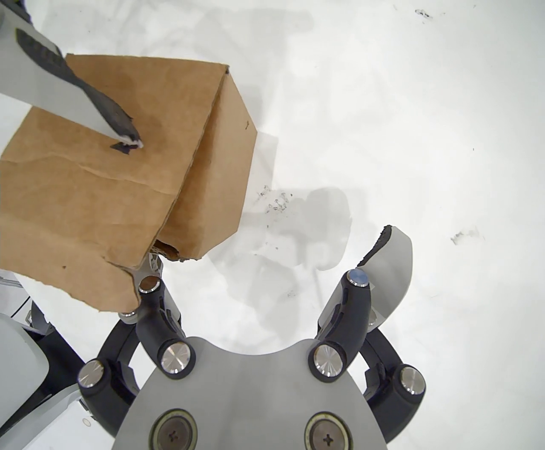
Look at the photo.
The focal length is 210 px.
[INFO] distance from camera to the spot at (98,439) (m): 1.15
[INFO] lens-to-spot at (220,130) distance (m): 0.08
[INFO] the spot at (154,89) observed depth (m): 0.08
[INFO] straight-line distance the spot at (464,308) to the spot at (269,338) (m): 0.16
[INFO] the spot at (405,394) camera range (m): 0.05
